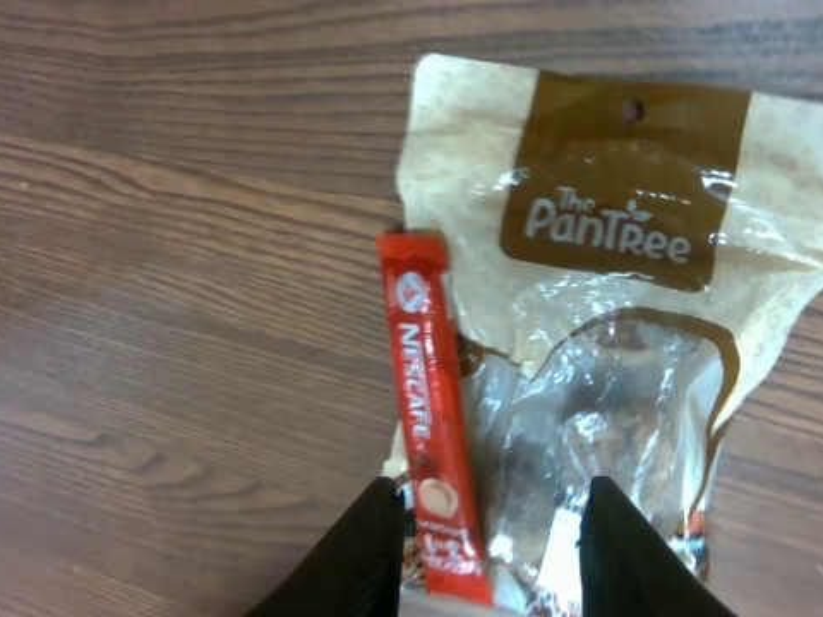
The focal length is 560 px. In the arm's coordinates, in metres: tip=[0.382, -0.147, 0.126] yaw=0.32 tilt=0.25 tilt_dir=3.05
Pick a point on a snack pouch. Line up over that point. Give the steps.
Snack pouch: pixel (647, 208)
Spot straight below the gripper: (556, 302)
Offset right in the picture ≈ 0.027 m
Offset up in the picture ≈ 0.034 m
Picture right, in the arm's axes = (cos(yaw), sin(yaw)) = (cos(0.32), sin(0.32)) = (0.949, 0.315)
Picture up, in the arm's axes = (-sin(yaw), cos(yaw)) = (-0.315, 0.949)
Move = offset right * picture right + offset up * picture up = 0.027 * (0.949, 0.315) + 0.034 * (-0.315, 0.949) = (0.015, 0.041) m
Goal = tip + move = (0.382, -0.147) + (0.015, 0.041) = (0.397, -0.106) m
Length of the move = sqrt(0.015^2 + 0.041^2) = 0.044 m
Lined up already (within 0.02 m)? 0.044 >= 0.02, so no
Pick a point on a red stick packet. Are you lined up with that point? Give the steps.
Red stick packet: pixel (410, 251)
Spot straight below the gripper: (556, 302)
Offset right in the picture ≈ -0.056 m
Offset up in the picture ≈ 0.013 m
Picture right, in the arm's axes = (cos(yaw), sin(yaw)) = (cos(0.32), sin(0.32)) = (0.949, 0.315)
Picture up, in the arm's axes = (-sin(yaw), cos(yaw)) = (-0.315, 0.949)
Move = offset right * picture right + offset up * picture up = -0.056 * (0.949, 0.315) + 0.013 * (-0.315, 0.949) = (-0.057, -0.005) m
Goal = tip + move = (0.382, -0.147) + (-0.057, -0.005) = (0.325, -0.152) m
Length of the move = sqrt((-0.057)^2 + (-0.005)^2) = 0.057 m
Lined up (within 0.02 m)? 0.057 >= 0.02, so no
